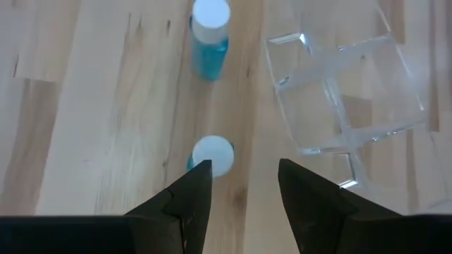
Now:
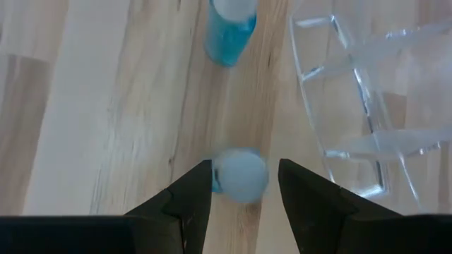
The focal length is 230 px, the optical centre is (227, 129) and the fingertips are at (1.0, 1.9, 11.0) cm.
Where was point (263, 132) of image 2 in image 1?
[245, 135]
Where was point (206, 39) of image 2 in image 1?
[191, 59]
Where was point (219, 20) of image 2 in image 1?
[198, 43]
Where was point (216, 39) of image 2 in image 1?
[199, 58]
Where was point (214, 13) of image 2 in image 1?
[194, 38]
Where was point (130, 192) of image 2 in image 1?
[129, 193]
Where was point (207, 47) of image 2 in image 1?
[192, 65]
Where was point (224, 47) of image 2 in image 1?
[205, 65]
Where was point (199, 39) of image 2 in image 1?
[186, 59]
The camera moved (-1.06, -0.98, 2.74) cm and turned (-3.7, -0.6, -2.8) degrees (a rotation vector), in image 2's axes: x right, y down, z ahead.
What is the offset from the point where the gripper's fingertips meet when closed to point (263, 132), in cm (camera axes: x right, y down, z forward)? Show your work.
Match in image 1: (245, 135)
Lens distortion: small
Without the rotation = (245, 135) rotated by (3.7, 0.6, 2.8) degrees = (247, 121)
Shift in x = 247 - 263 = -16 px
Pixels from centre = 247 - 227 = 20 px
Depth = (focal length · move right - pixels from centre · move ahead) / shift = (230 · (-1.06) - 20 · 2.74) / (-16) = (-243.8 - 54.8) / (-16) = -298.6 / (-16) = 18.7 cm
Right of the camera = (x - centre x) · depth / focal length = (263 - 227) · 18.7 / 230 = 2.9 cm
Down from the camera = (y - centre y) · depth / focal length = (132 - 129) · 18.7 / 230 = 0.2 cm
Offset = (right, down, depth) - fingertips = (2.9, 0.2, 18.7) - (1.0, 1.9, 11.0) = (1.9, -1.7, 7.7) cm
Between the fingers? no
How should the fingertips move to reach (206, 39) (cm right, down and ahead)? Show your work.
Match in image 1: (191, 59)
Lens distortion: small
Without the rotation = (191, 59) rotated by (3.7, 0.6, 2.8) degrees = (197, 41)
Shift in x = 197 - 206 = -9 px, too small to triangulate
Depth by eye ≈ 18.0 cm
Right of the camera = (x - centre x) · depth / focal length = (206 - 227) · 18.0 / 230 = -1.6 cm
Down from the camera = (y - centre y) · depth / focal length = (39 - 129) · 18.0 / 230 = -7.0 cm
Offset = (right, down, depth) - fingertips = (-1.6, -7.0, 18.0) - (1.0, 1.9, 11.0) = (-2.6, -8.9, 7.0) cm
Between the fingers? no
